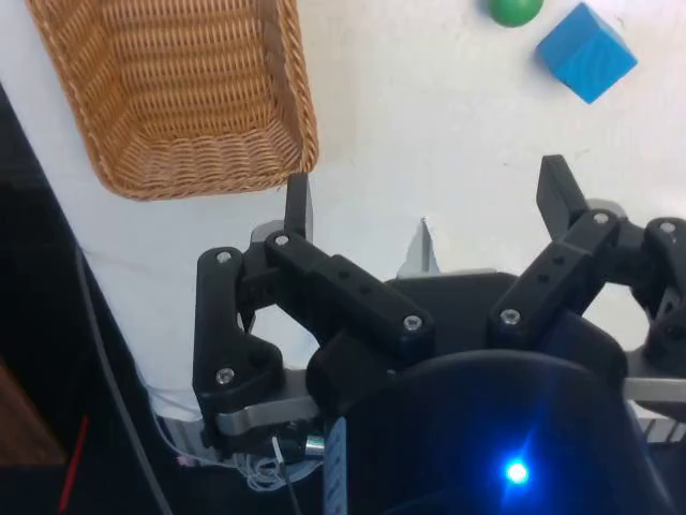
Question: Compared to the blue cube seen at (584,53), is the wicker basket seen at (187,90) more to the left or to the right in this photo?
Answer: Left.

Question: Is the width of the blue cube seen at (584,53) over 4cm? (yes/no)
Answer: Yes.

